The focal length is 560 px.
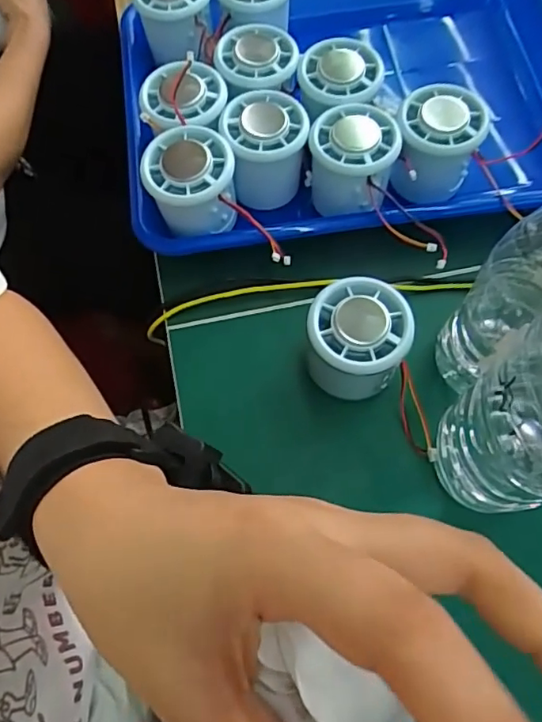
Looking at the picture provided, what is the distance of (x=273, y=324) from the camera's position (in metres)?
0.369

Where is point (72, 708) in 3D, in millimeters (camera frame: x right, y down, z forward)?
(-98, 171, 273)

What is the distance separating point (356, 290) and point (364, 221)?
2.89 inches

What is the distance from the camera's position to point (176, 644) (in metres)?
0.142

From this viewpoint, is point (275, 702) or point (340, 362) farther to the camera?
point (340, 362)

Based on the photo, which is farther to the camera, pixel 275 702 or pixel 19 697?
pixel 19 697

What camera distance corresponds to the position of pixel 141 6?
399 millimetres

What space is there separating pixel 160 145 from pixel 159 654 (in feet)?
0.953

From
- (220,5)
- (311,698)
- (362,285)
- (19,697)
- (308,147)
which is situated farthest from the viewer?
(220,5)

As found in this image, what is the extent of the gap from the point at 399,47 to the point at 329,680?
502 mm

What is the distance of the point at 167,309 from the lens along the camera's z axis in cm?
36.7

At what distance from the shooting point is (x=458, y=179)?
377mm

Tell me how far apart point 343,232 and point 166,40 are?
0.682 ft

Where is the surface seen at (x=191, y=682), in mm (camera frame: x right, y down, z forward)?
(-20, 82, 142)

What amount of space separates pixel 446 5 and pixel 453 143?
0.670 ft

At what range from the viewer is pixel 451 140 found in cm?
34.1

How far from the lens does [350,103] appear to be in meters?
0.355

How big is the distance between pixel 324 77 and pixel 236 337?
0.179m

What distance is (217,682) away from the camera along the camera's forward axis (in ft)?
0.463

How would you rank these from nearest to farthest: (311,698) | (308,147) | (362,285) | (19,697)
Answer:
(311,698)
(19,697)
(362,285)
(308,147)

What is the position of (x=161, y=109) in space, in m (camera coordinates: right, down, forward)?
(-0.070, -0.161, 0.356)

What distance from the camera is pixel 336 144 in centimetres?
34.4

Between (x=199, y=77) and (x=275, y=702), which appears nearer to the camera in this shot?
(x=275, y=702)
